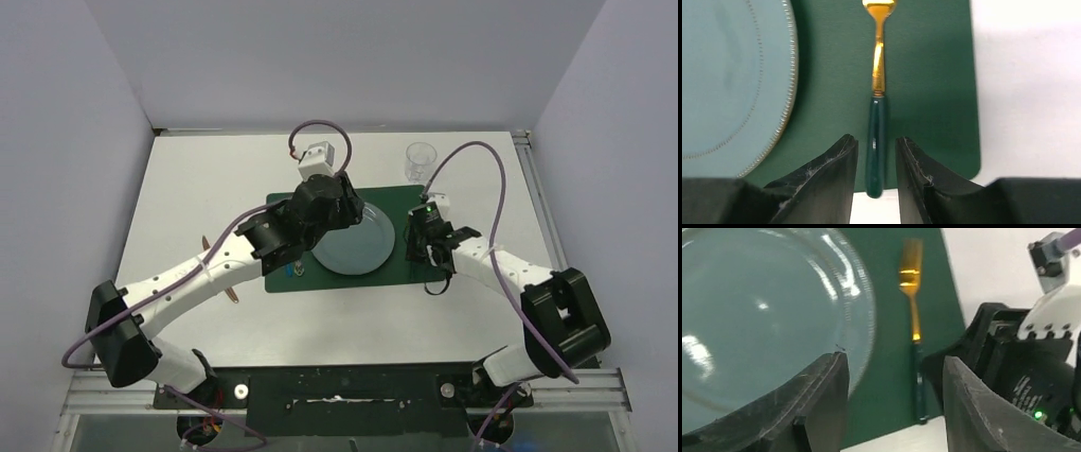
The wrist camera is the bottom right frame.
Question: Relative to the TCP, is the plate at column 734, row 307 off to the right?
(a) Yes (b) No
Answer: (b)

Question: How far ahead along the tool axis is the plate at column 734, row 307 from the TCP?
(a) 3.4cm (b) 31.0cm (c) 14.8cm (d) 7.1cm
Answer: (c)

